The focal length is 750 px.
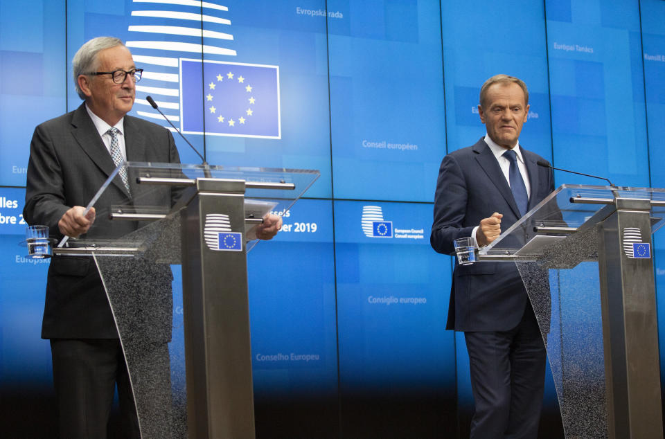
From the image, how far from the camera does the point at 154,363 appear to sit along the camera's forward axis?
6.23 ft

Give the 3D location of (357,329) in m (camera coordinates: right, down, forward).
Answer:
(0.16, 0.71, 4.82)

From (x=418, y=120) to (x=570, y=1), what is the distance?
165cm

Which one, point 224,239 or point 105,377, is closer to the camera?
point 224,239

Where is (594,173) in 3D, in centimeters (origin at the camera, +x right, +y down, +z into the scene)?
(194, -34, 557)

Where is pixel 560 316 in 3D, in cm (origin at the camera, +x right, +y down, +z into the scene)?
(70, 30, 230)

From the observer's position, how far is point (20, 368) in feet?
13.1

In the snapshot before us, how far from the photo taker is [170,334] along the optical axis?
1859mm

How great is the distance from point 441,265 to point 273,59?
1.77 meters

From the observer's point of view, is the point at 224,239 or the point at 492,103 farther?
the point at 492,103

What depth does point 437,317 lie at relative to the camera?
5055 millimetres

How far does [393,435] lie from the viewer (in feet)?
15.8

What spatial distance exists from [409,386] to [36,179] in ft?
10.3

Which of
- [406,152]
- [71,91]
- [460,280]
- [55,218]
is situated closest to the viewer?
[55,218]

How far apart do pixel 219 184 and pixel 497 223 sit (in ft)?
3.52

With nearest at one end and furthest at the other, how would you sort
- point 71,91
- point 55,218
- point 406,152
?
point 55,218 → point 71,91 → point 406,152

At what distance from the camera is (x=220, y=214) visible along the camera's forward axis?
5.79 feet

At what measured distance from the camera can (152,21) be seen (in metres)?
4.52

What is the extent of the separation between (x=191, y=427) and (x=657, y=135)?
16.3ft

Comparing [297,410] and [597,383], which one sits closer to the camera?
[597,383]

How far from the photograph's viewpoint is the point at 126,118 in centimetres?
255

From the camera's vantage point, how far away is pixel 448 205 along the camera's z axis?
9.50 feet

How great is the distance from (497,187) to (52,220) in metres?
1.62
